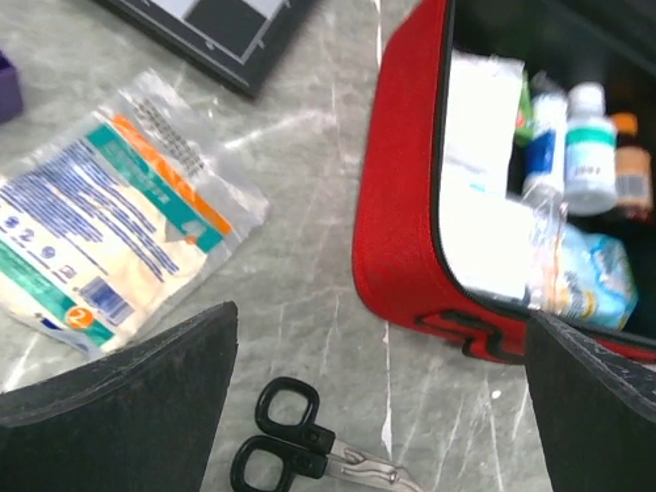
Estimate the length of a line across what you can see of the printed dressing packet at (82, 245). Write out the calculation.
Physical size ≈ 12.4 cm
Endpoints: (6, 311), (212, 134)
Apparent size = √((212 − 6)² + (311 − 134)²) = 272 px
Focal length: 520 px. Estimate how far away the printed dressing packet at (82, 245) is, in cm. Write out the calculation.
Distance from the camera = focal length × physical size / apparent size = 520 × 12.4 / 272 = 23.7 cm
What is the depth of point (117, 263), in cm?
23.8
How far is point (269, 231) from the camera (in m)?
0.290
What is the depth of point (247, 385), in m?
0.266
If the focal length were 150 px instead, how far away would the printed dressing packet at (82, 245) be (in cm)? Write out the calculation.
Distance from the camera = focal length × physical size / apparent size = 150 × 12.4 / 272 = 6.8 cm
